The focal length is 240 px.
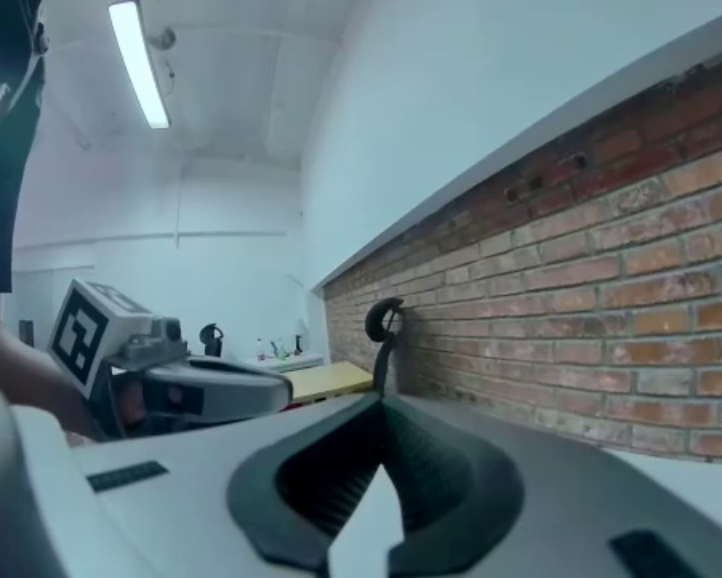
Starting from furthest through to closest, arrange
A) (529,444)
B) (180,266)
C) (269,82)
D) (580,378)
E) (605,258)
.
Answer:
(180,266), (269,82), (580,378), (605,258), (529,444)

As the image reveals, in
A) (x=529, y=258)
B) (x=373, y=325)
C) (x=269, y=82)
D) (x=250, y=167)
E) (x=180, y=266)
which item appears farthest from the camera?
(x=250, y=167)

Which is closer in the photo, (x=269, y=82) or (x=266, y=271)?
(x=269, y=82)

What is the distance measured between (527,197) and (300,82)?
2.13 m

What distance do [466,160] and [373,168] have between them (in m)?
0.54

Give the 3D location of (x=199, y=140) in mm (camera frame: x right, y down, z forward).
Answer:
(-1758, -1536, 2126)

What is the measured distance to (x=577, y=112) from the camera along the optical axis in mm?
272

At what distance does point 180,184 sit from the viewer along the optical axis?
84.30 inches

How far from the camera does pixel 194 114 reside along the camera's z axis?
5.901 feet

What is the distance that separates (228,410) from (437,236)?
0.81 m

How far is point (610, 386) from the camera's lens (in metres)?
0.32

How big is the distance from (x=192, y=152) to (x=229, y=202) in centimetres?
78.3

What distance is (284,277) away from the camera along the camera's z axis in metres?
2.45

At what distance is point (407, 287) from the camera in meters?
1.03

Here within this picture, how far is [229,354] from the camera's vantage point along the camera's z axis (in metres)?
2.10

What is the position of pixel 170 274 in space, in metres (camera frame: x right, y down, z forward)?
(-1.771, -0.118, 2.000)

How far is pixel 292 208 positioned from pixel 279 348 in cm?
148.4

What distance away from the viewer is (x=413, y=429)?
85 mm

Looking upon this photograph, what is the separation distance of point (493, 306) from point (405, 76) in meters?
0.84

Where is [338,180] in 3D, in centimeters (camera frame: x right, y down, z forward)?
(-14.7, -65.7, 140.1)

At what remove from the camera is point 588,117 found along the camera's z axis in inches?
10.87

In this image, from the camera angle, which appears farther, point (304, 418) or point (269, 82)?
point (269, 82)
